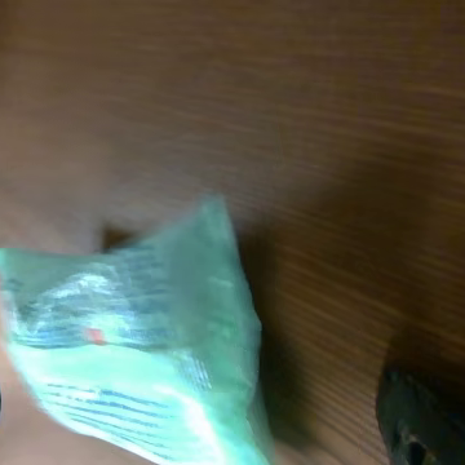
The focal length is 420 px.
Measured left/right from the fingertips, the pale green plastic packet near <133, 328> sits 17 mm to the left.
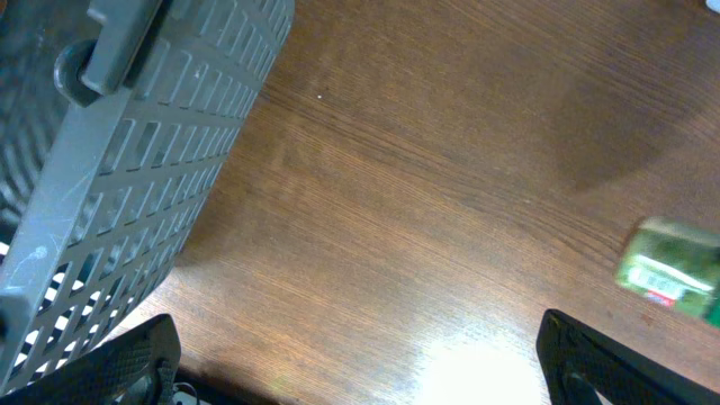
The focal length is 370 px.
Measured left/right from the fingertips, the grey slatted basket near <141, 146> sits 110 mm to the left.
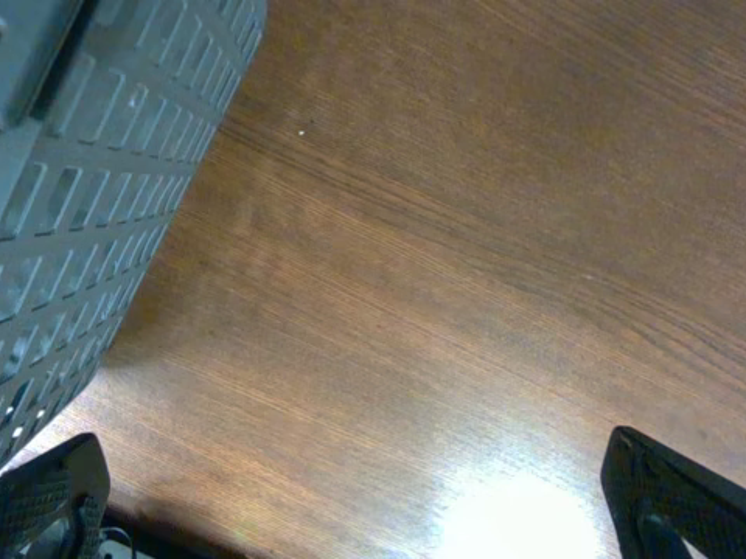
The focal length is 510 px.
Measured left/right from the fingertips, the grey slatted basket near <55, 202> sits 111 mm to the left.
